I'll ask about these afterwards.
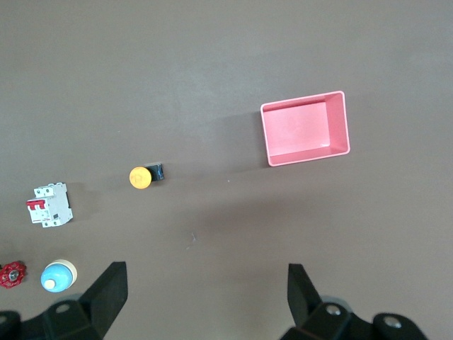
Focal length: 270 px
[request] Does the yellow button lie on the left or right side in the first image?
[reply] left
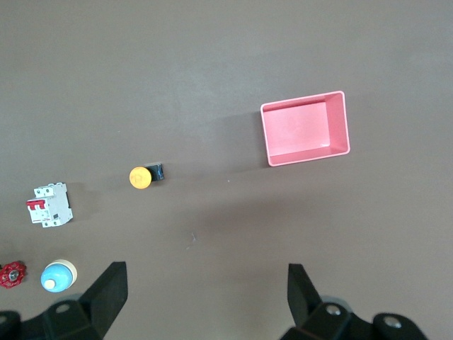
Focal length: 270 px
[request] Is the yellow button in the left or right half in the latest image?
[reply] left
